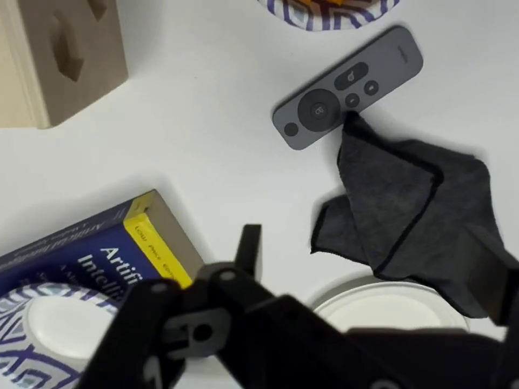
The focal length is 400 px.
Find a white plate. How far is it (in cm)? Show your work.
Pixel: (389, 308)
Opposite edges: (318, 307), (451, 306)
Span in the image = √((451 − 318)² + (307 − 306)²) = 133 px
Physical span ≈ 15.6 cm
Depth = focal length × physical span ÷ span in the image = 400 × 15.6 ÷ 133 = 46.9 cm
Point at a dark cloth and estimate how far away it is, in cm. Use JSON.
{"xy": [400, 199], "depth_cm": 37.3}
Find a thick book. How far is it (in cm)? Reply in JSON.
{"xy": [97, 259], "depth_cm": 37.4}
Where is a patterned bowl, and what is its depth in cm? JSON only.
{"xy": [64, 327], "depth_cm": 40.6}
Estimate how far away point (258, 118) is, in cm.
36.5
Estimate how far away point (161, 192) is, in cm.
39.5
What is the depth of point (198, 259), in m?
0.42
